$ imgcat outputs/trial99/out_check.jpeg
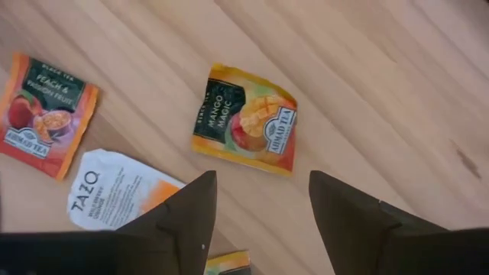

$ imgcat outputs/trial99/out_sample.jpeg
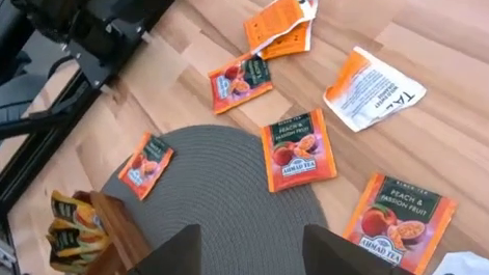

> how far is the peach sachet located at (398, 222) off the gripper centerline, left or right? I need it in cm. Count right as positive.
+13
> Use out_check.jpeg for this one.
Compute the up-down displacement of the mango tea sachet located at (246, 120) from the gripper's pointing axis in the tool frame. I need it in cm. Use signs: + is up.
+1
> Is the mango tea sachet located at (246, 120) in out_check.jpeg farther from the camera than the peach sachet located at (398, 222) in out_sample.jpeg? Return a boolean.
false
